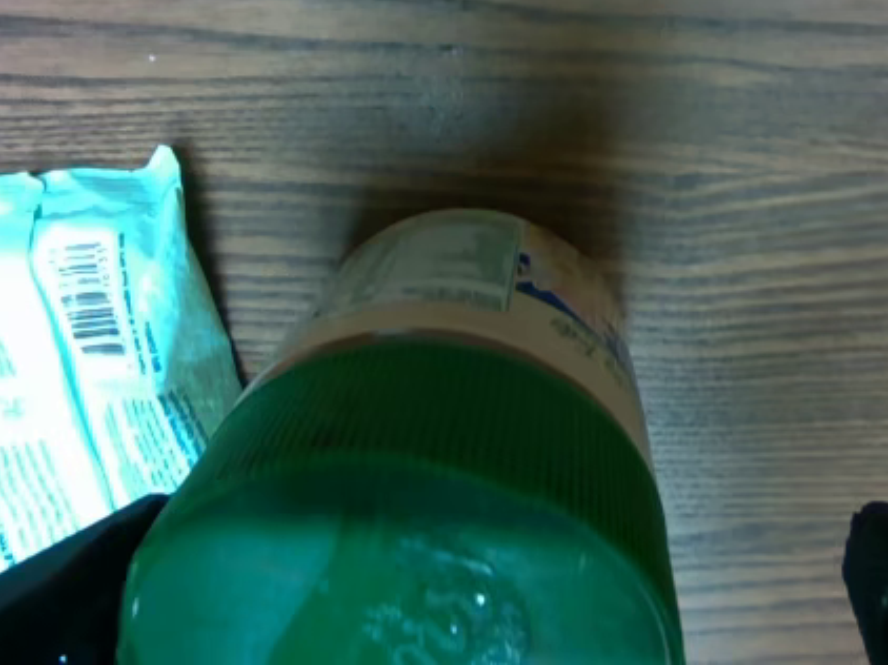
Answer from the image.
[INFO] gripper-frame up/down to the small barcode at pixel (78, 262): 2 centimeters up
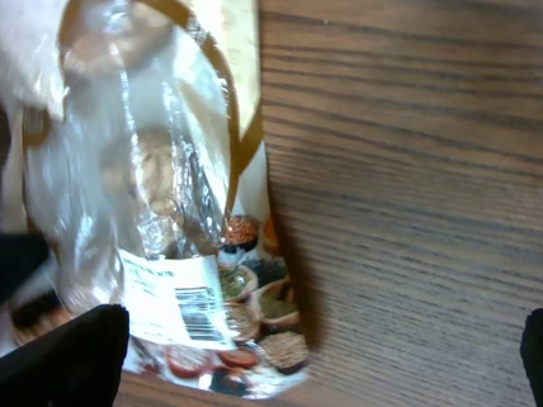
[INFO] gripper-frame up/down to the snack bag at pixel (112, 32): 6 centimeters up
